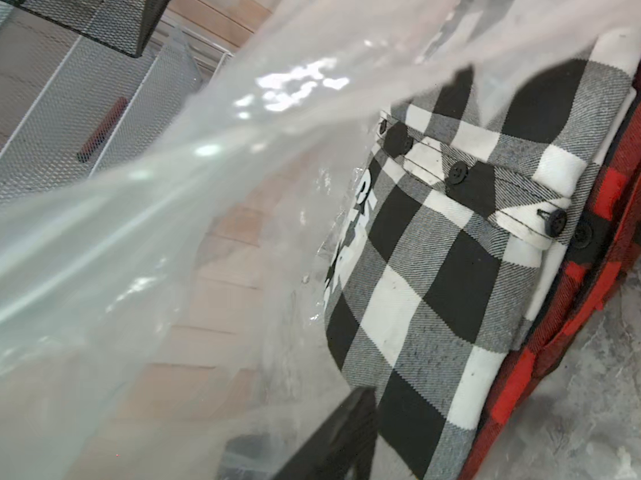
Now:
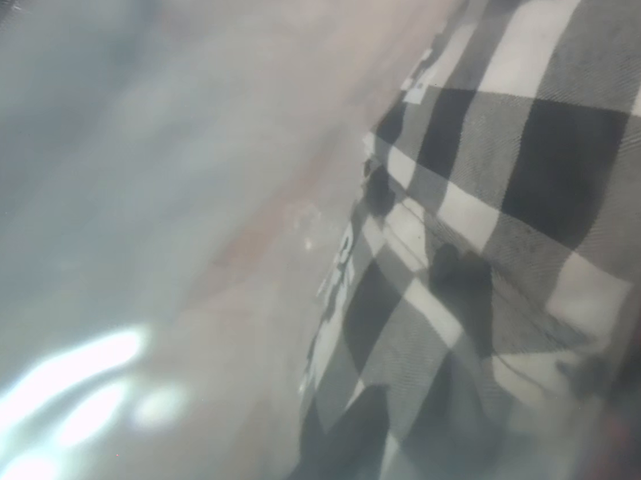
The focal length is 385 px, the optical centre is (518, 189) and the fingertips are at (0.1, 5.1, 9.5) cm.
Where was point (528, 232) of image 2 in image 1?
[520, 142]
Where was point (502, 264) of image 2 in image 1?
[502, 163]
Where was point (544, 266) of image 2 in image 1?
[531, 156]
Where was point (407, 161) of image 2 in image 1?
[424, 113]
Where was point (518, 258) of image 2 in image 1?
[513, 157]
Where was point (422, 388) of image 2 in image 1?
[440, 257]
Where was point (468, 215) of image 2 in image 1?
[476, 139]
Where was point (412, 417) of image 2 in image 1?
[432, 277]
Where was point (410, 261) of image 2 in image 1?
[428, 178]
